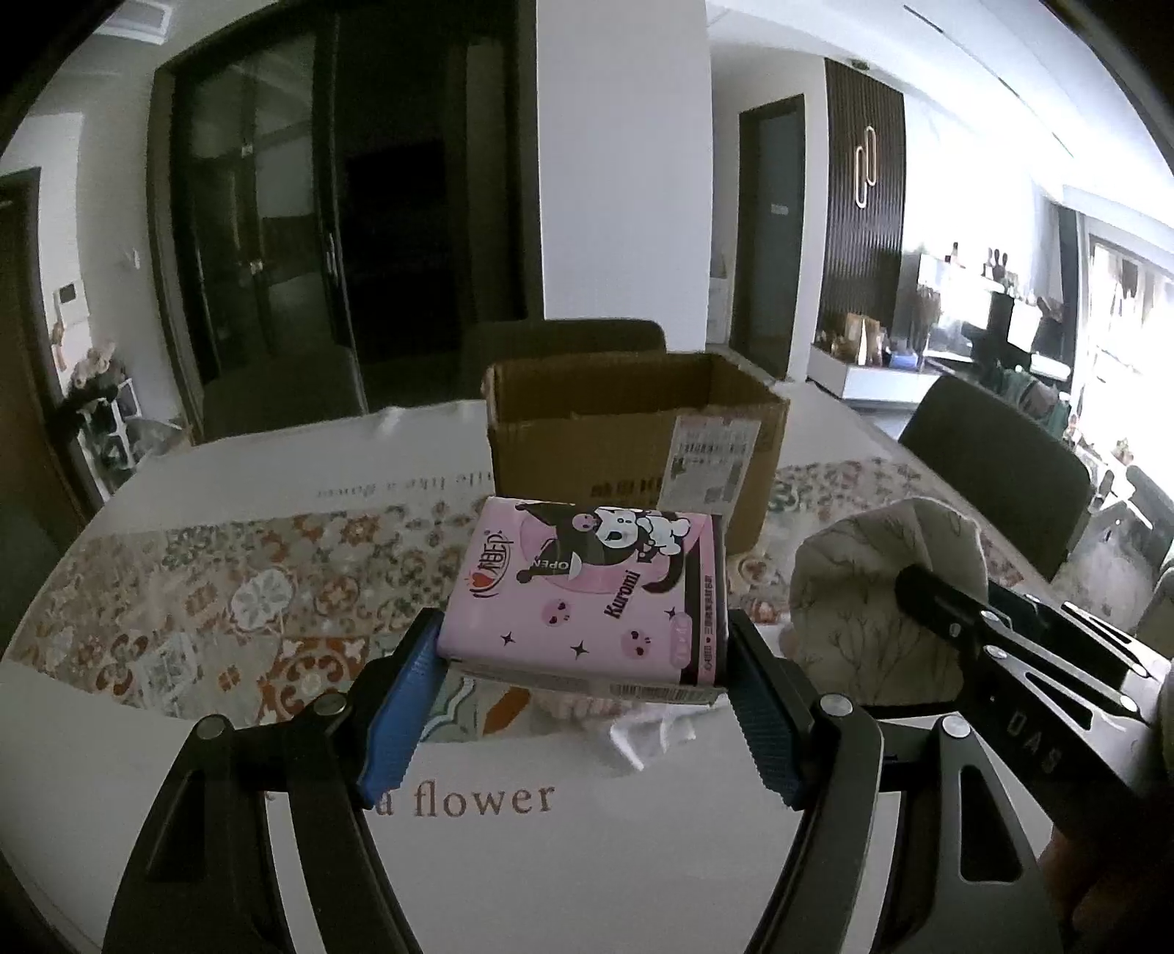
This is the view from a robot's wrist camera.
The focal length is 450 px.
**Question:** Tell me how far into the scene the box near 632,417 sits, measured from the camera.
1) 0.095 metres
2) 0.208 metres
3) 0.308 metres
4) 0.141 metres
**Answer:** 3

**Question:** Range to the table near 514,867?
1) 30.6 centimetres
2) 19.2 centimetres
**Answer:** 2

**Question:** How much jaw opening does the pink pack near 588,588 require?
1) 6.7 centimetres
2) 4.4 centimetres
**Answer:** 1

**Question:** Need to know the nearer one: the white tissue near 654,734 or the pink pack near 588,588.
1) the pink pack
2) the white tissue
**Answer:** 1

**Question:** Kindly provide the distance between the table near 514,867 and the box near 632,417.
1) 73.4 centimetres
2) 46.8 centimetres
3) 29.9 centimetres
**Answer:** 3

